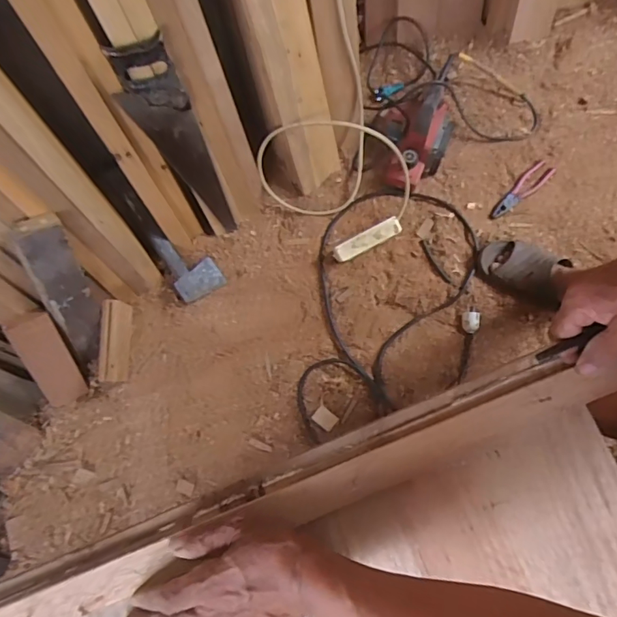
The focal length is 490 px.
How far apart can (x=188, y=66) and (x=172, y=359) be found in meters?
0.599

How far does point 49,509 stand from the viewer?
1.008 metres

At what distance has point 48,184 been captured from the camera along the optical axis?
2.576ft

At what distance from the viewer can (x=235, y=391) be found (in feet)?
3.603

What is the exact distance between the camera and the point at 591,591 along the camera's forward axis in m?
0.421

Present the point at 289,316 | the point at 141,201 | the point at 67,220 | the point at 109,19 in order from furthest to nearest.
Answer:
1. the point at 289,316
2. the point at 141,201
3. the point at 67,220
4. the point at 109,19

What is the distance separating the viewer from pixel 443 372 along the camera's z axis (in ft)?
3.603

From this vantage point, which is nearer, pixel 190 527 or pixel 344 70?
pixel 190 527

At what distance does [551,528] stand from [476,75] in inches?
45.08

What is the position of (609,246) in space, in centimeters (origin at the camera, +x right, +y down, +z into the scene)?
(71.3, -14.6, 115.6)

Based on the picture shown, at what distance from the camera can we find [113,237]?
3.134 ft

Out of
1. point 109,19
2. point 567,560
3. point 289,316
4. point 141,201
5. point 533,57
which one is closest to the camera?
point 567,560

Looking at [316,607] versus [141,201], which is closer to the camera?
[316,607]

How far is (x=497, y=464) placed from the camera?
44.1 cm

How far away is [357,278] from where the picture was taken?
1139 mm

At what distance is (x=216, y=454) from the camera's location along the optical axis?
3.477 feet

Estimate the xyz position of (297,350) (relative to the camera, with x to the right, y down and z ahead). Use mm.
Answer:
(-26, 96, 1112)

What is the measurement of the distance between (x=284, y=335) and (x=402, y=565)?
0.722 metres

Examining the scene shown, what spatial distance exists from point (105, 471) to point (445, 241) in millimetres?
916

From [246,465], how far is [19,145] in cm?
73.4

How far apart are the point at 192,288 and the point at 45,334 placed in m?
0.307

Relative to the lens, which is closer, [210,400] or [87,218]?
[87,218]

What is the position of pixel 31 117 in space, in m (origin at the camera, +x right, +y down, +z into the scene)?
(-0.422, -0.292, 0.743)
